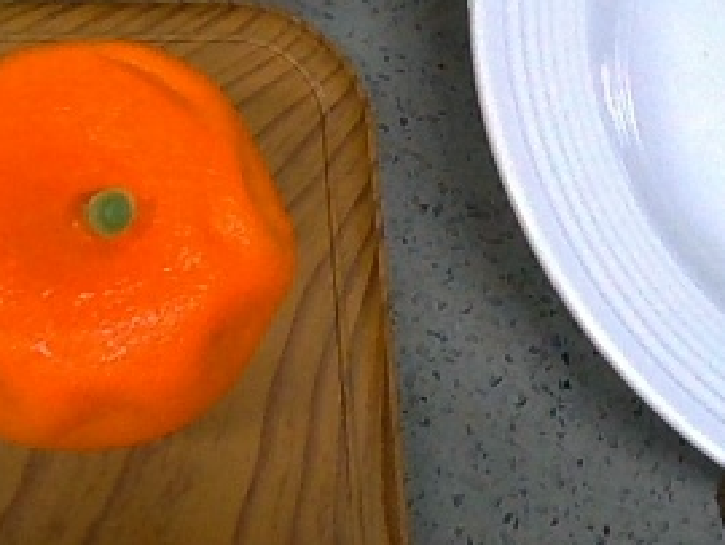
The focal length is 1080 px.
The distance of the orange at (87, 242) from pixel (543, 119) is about 0.112 meters.
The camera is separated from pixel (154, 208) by 0.170 meters.
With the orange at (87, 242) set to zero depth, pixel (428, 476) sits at 0.080 meters.
